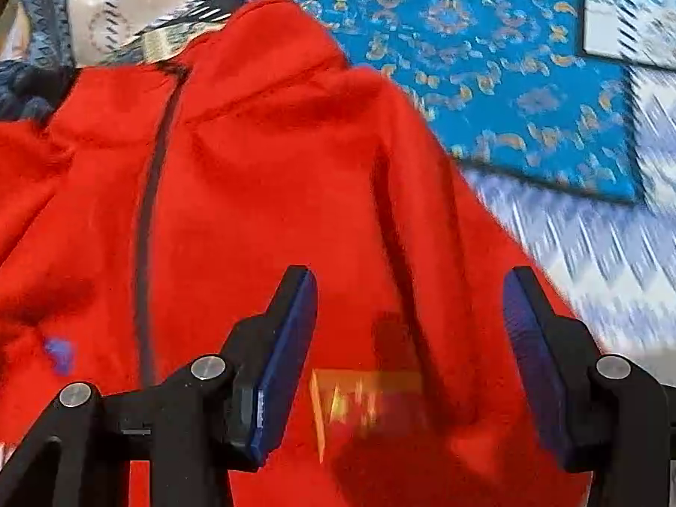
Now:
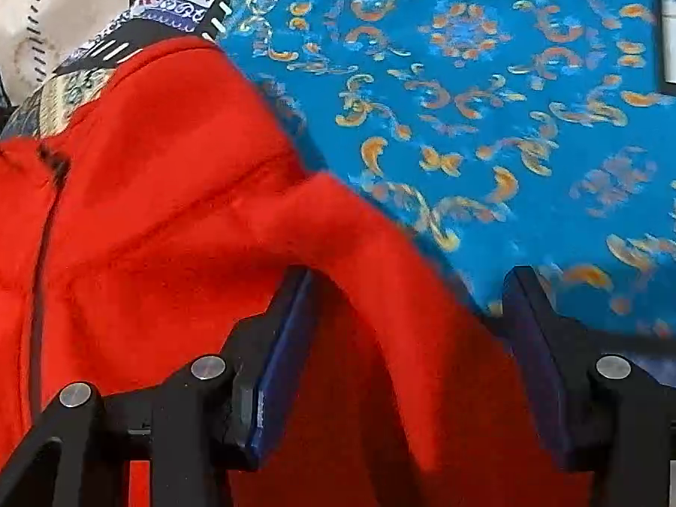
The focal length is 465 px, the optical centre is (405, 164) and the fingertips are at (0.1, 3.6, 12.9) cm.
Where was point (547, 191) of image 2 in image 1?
[491, 101]
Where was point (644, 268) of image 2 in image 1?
[550, 143]
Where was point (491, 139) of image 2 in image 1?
[459, 72]
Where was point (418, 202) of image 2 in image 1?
[413, 94]
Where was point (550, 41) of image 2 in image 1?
[504, 24]
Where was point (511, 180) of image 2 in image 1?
[469, 93]
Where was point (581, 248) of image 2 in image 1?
[510, 128]
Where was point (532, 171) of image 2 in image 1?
[483, 91]
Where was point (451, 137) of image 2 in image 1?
[434, 69]
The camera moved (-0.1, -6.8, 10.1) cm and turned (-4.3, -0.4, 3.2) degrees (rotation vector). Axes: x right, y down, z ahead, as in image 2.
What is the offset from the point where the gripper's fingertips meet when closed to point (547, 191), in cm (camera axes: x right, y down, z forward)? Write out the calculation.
In image 1: (491, 101)
Lens distortion: small
Without the rotation = (491, 101) rotated by (4.3, 0.4, -3.2) degrees = (491, 60)
Disparity in y = 60 - 191 = -131 px
Pixels from centre = 60 - 164 = -104 px
Depth = (focal length * move down - pixels from centre * move ahead) / disparity = (465 * (-6.8) - (-104) * 10.1) / (-131) = (-3162 - (-1050.4)) / (-131) = -2111.6 / (-131) = 16.1 cm
Right of the camera: about 5.1 cm
Down from the camera: about 0.9 cm
Offset = (right, down, depth) - fingertips = (5.1, 0.9, 16.1) - (0.1, 3.6, 12.9) = (5.0, -2.7, 3.2) cm
Is that point where the fingertips would close? no
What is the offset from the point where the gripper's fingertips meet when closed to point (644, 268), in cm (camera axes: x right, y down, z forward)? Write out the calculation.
In image 1: (550, 143)
Lens distortion: too large to triangulate
Estimated depth: about 13.9 cm
Right of the camera: about 8.1 cm
Down from the camera: about 3.5 cm
Offset = (right, down, depth) - fingertips = (8.1, 3.5, 13.9) - (0.1, 3.6, 12.9) = (8.0, -0.1, 1.0) cm
Is that point where the fingertips would close? no
